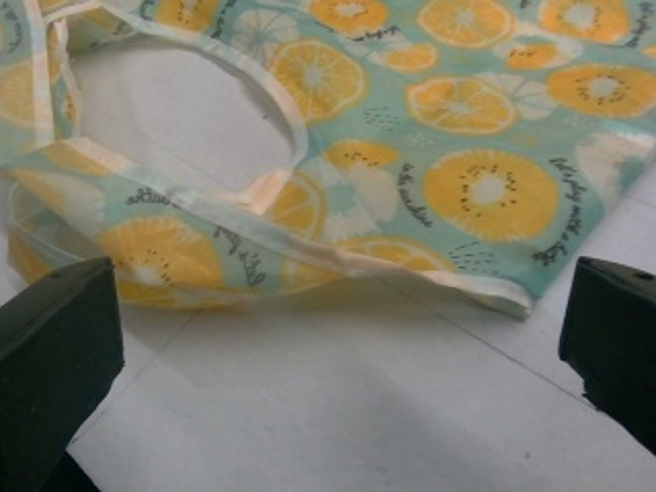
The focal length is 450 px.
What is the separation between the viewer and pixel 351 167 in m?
0.181

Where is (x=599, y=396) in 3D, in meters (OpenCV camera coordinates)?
(0.049, 0.027, 0.084)

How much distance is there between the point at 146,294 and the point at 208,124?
11.0 centimetres

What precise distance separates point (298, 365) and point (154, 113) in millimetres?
153

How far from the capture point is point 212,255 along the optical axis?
132 millimetres

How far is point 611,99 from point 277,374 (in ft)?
0.629

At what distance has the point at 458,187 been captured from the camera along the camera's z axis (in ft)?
0.564

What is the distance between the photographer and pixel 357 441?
13.8 cm

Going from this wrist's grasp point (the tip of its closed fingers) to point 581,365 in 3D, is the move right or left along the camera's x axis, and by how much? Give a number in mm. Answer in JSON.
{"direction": "right", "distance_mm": 47}

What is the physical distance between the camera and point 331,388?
0.146 meters

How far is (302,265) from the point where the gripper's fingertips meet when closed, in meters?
0.022

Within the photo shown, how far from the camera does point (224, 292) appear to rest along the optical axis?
0.436ft

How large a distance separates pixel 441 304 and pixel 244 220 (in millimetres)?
77

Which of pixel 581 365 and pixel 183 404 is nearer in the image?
pixel 581 365

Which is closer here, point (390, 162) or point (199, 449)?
point (199, 449)

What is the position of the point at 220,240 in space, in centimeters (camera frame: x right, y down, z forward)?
(-3.3, -0.2, 13.3)

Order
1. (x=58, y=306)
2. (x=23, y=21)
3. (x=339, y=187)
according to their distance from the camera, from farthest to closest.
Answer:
(x=23, y=21)
(x=339, y=187)
(x=58, y=306)

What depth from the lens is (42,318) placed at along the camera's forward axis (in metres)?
0.062

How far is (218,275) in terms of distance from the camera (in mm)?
131

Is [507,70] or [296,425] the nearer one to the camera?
[296,425]

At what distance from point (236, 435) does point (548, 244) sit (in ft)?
0.406

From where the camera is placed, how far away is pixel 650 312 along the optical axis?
7.3 cm

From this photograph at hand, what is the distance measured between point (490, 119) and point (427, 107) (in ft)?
0.092

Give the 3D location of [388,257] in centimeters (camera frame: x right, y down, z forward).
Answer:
(2.0, 0.4, 15.2)

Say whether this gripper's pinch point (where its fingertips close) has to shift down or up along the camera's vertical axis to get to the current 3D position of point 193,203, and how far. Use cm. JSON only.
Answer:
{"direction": "up", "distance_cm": 2.0}

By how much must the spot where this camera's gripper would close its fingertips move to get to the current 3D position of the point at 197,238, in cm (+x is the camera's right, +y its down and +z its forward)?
(-4.1, -0.9, 2.0)

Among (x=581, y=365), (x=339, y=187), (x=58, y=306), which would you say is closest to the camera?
(x=58, y=306)
